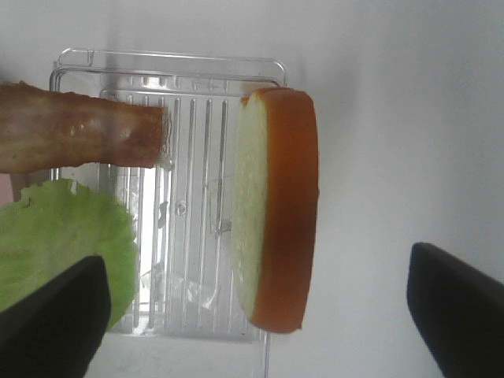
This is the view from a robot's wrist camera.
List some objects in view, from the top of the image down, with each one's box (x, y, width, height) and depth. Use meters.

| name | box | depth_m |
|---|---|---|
| clear plastic tray | [50, 49, 237, 328] | 0.285 |
| bacon strip | [0, 82, 163, 91] | 0.207 |
| bread slice | [232, 88, 87, 245] | 0.139 |
| pink object | [0, 174, 13, 32] | 0.260 |
| green lettuce leaf | [0, 179, 137, 149] | 0.226 |

